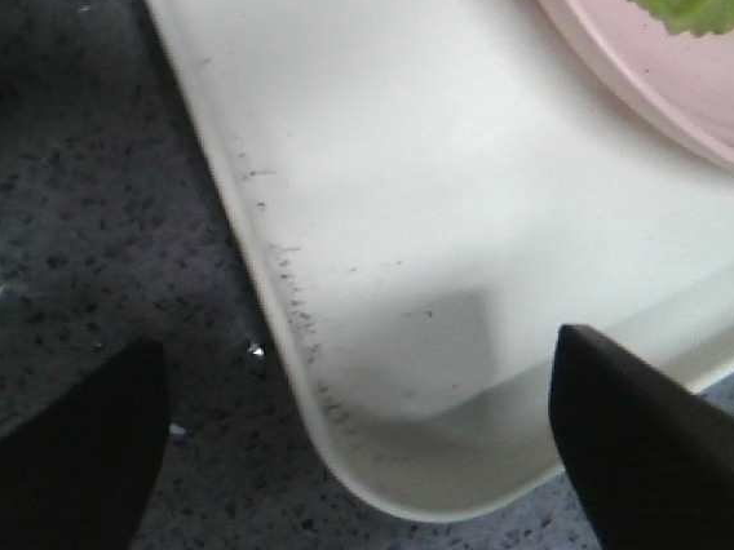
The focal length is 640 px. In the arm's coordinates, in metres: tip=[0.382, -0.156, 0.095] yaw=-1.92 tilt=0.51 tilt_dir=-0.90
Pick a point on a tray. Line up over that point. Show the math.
Tray: pixel (442, 195)
Spot straight below the gripper: (336, 358)
Error right in the picture ≈ 0.025 m
Error up in the picture ≈ 0.035 m
Picture right, in the arm's axes = (cos(yaw), sin(yaw)) = (cos(-1.92), sin(-1.92)) = (-0.342, -0.940)
Picture up, in the arm's axes = (-sin(yaw), cos(yaw)) = (0.940, -0.342)
Move = error right × picture right + error up × picture up = 0.025 × (-0.342, -0.940) + 0.035 × (0.940, -0.342) = (0.024, -0.035) m
Target = tip + move = (0.382, -0.156) + (0.024, -0.035) = (0.406, -0.191) m
Length of the move = √(0.024² + (-0.035)²) = 0.042 m
Lined up before the move (within 0.02 m)? 0.042 ≥ 0.02, so no
